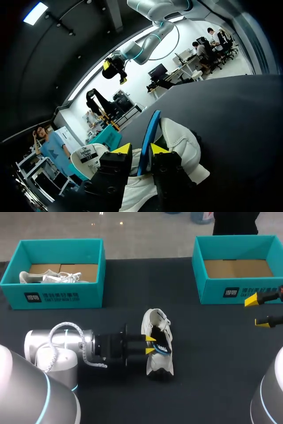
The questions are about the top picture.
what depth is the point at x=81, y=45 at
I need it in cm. 200.8 cm from the camera.
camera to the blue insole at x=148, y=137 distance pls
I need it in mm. Depth: 114 mm.
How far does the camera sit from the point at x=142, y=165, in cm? About 10.3 cm.
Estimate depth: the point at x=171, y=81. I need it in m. Close to 2.703 m.
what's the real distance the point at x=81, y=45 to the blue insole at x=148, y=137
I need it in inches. Just about 132.4 in.
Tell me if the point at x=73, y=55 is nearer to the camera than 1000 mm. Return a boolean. False
